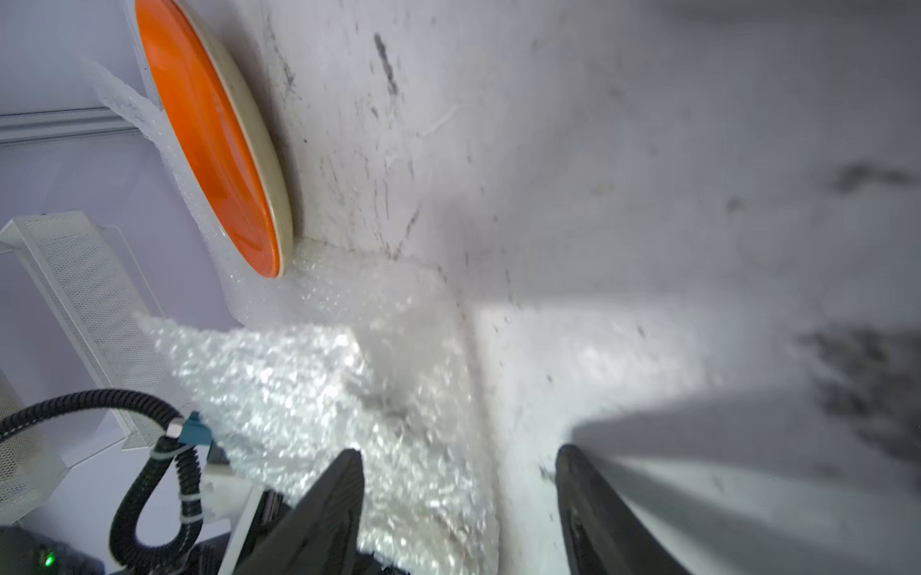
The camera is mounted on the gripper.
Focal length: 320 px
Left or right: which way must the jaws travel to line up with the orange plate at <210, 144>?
Left.

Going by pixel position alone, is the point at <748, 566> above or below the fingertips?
Below.

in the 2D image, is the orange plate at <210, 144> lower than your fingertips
No.

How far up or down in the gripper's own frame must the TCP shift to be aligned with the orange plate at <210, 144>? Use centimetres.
Up: 6.9 centimetres.

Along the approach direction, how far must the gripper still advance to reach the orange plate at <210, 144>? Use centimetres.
17.9 centimetres.

